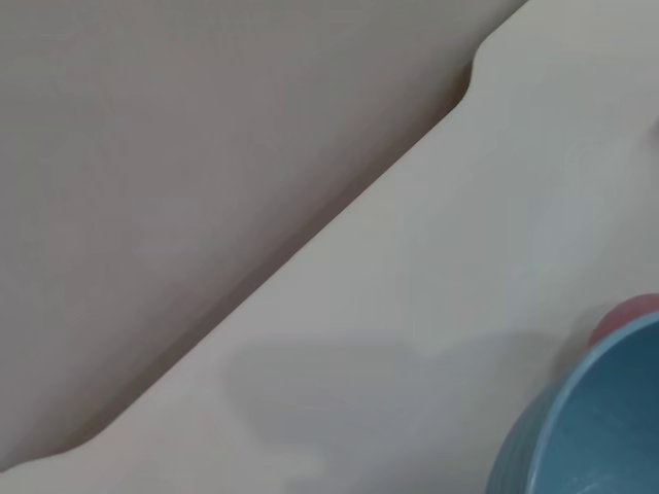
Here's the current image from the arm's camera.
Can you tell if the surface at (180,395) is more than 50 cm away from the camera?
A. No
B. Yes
A
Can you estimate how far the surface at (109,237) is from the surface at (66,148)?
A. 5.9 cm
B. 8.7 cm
A
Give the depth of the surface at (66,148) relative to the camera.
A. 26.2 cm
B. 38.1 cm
A
